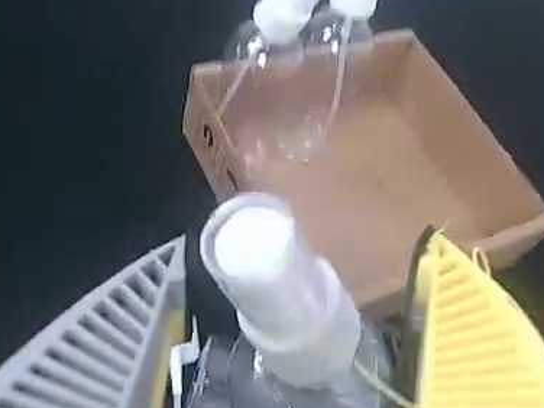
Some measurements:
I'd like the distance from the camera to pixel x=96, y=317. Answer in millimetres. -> 106 millimeters, roughly.
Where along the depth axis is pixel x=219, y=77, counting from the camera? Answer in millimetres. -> Roughly 368 millimeters.
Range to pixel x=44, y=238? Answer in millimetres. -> About 355 millimeters from the camera.
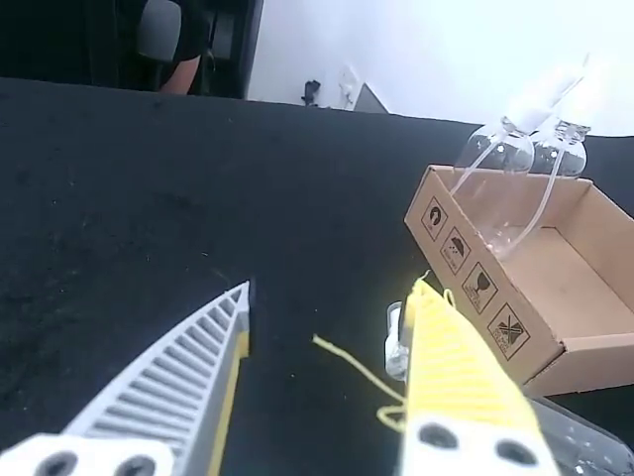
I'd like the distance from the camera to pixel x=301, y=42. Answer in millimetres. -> 1631 millimeters, roughly.
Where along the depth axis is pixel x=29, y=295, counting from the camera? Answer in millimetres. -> Roughly 242 millimeters.
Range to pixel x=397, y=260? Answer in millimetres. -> About 332 millimeters from the camera.
